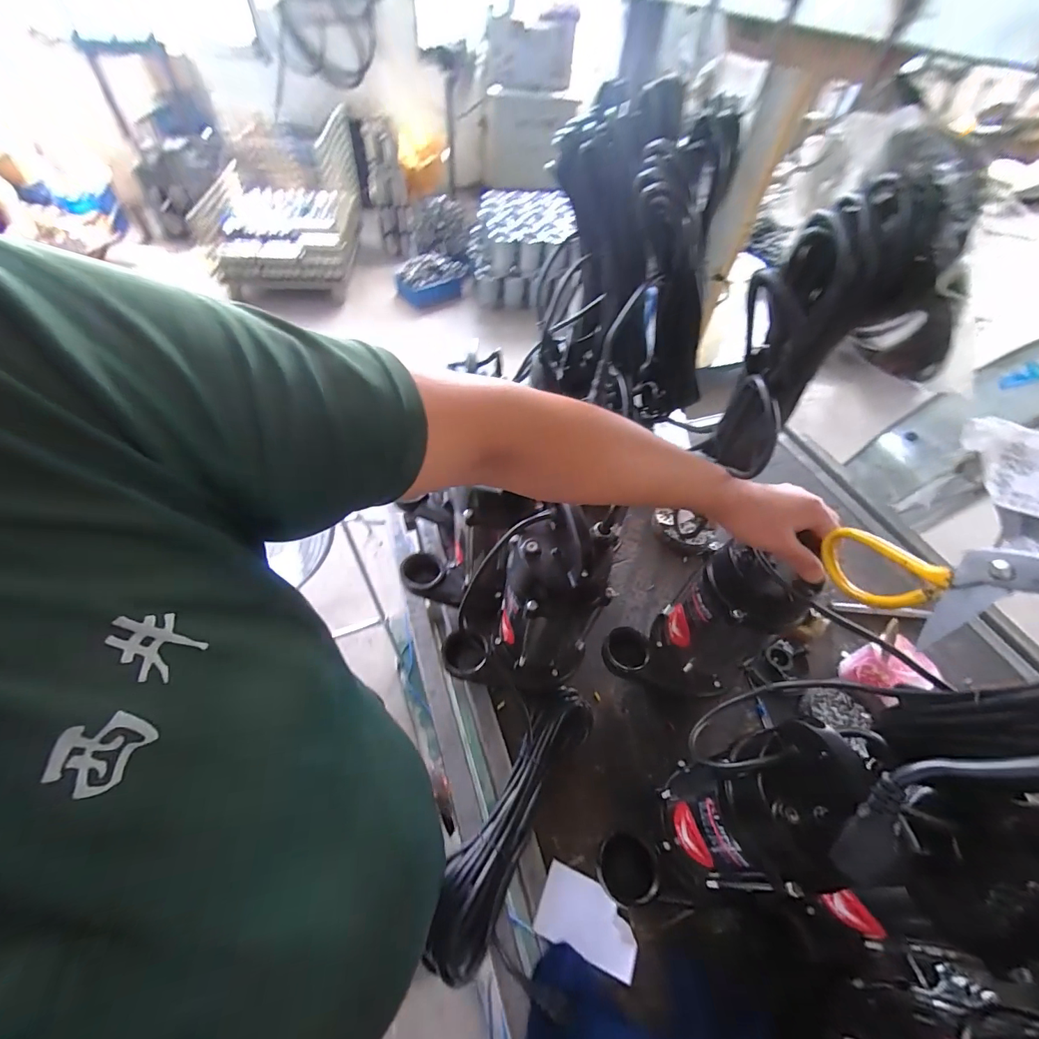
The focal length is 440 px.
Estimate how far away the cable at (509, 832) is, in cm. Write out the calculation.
Endpoints: (566, 688), (436, 976)
Physical span ~ 43.4 cm
Span in pixels = sqrt((566 - 436)**2 + (976 - 688)**2) = 316 px
Depth = focal length * physical span / span in pixels = 440 * 43.4 / 316 = 60.4 cm
